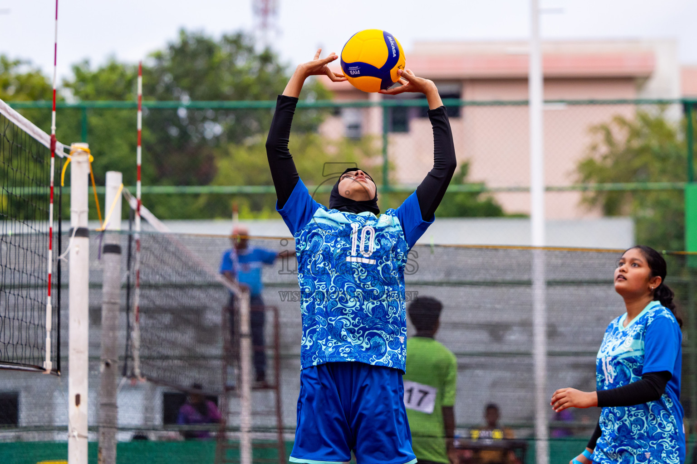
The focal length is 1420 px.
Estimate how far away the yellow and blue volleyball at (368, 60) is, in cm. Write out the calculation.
Opposite edges: (340, 61), (405, 61)
Physical span ≈ 30.7 cm
Span in the image = 405 - 340 = 65 px
Depth = focal length * physical span / span in the image = 1420 * 30.7 / 65 = 670.7 cm
